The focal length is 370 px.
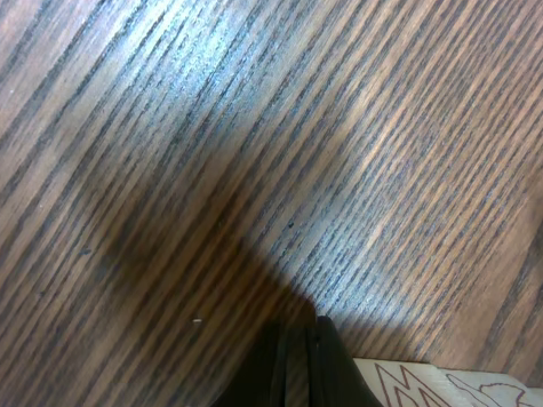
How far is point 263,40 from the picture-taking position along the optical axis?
0.08 m

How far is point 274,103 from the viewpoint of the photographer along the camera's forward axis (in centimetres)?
8.6

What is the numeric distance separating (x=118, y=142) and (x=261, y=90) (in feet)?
0.11

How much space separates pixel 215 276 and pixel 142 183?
0.03 meters

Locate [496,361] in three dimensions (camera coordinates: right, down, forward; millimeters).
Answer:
(68, 48, 107)

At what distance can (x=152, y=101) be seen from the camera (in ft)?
0.27

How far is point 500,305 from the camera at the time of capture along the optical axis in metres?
0.10

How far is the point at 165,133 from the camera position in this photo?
3.32 inches

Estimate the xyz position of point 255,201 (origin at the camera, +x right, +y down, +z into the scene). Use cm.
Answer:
(-0.4, 0.0, 9.0)

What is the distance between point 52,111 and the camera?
81 millimetres

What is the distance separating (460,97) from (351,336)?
69mm

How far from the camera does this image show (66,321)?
0.09 metres

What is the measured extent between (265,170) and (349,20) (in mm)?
40

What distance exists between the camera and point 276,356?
0.248 ft
